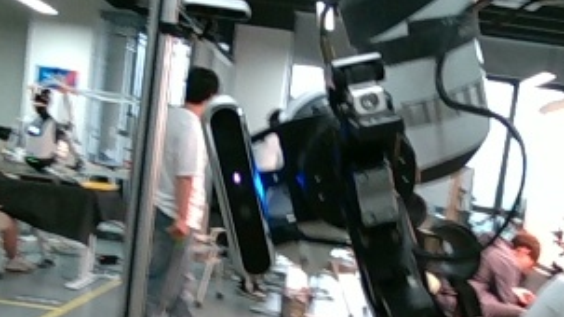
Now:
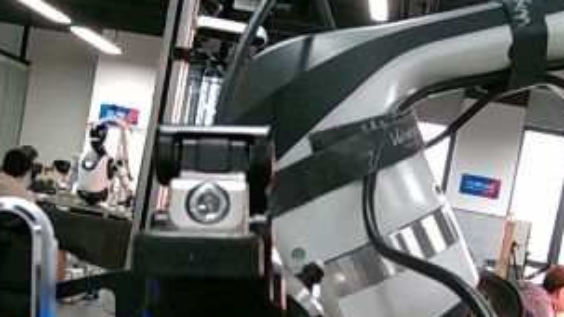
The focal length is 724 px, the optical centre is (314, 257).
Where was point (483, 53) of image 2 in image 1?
moved
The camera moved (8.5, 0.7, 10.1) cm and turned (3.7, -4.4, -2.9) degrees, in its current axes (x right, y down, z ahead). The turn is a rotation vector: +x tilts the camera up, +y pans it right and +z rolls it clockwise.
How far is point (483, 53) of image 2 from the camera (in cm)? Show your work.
Match in image 1: it moved, so can't triangulate
Estimated depth ≈ 39.7 cm
